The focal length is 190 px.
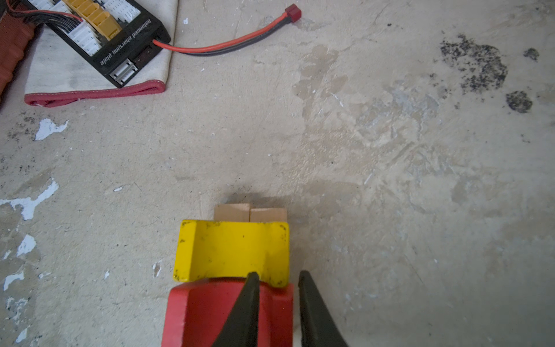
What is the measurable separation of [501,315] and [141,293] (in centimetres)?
23.2

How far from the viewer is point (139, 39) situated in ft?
0.564

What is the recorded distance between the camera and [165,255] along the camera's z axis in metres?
0.143

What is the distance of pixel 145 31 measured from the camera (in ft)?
0.570

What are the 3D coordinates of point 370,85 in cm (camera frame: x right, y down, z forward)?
(8.0, -7.0, 16.9)

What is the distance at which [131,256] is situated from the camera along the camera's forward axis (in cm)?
14.5

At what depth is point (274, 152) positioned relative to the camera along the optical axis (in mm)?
159

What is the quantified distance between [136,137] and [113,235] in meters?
0.078

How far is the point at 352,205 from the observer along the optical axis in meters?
0.143

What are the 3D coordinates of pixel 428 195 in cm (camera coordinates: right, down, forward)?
(10.9, 1.5, 14.1)

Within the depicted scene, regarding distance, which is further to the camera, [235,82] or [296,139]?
[235,82]

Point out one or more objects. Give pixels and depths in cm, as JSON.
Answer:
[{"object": "red block", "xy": [210, 312], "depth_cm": 9.9}, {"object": "yellow arch block", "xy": [234, 249], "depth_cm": 10.3}]

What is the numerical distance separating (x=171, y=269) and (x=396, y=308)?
0.153m

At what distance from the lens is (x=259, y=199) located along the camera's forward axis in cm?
14.9

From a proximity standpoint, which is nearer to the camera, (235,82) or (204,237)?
(204,237)

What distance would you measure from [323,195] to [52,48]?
29.0 centimetres

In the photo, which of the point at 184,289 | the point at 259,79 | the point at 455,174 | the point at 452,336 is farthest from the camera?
the point at 259,79

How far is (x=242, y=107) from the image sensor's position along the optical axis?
17.3cm
